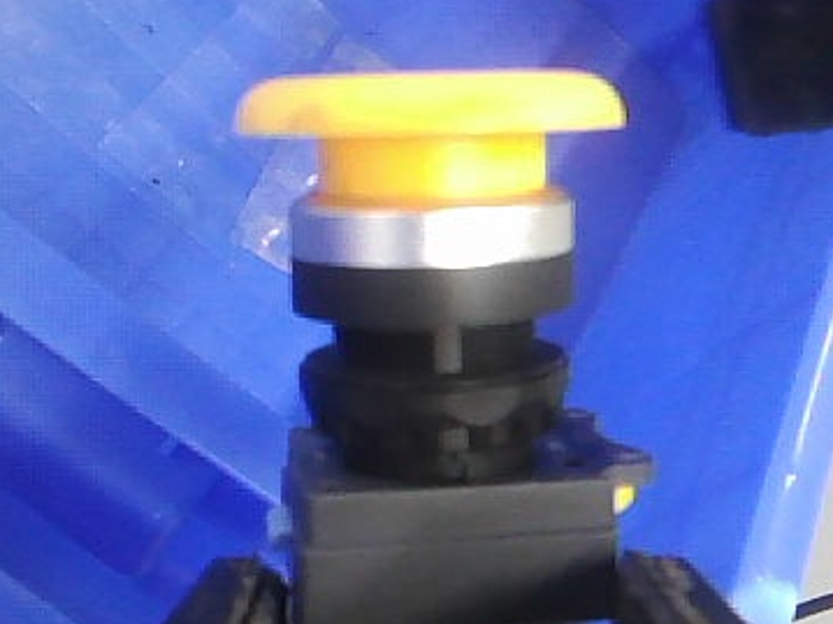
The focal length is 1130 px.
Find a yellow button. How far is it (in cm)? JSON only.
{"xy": [442, 138], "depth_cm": 10.6}
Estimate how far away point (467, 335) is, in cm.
11.1
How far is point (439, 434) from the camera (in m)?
0.111
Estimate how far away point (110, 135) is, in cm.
40.2
